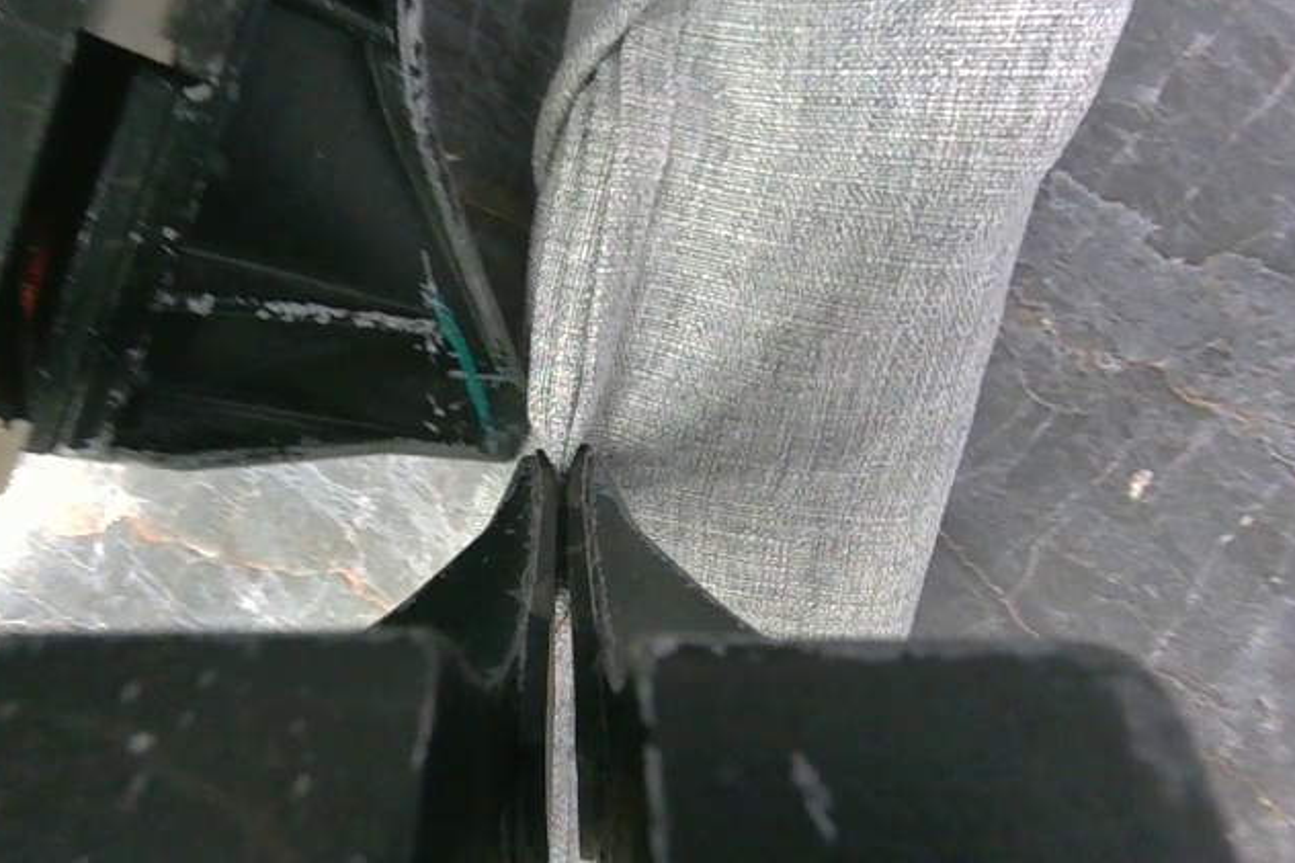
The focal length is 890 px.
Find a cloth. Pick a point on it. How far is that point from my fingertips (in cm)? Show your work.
Where the fingertips would meet: pixel (565, 474), depth ≈ 15.0 cm
Cloth: pixel (843, 33), depth ≈ 14.8 cm
Ahead = object depth - fingertip depth = 14.8 - 15.0 = -0.2 cm
Right of the fingertips ≈ 4.7 cm
Down from the fingertips ≈ -7.4 cm
Total distance = √(ahead² + right² + down²) = √((-0.2)² + 4.7² + (-7.4)²) = 8.8 cm
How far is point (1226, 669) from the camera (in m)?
0.170
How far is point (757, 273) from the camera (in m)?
0.160
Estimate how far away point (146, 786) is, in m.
0.031
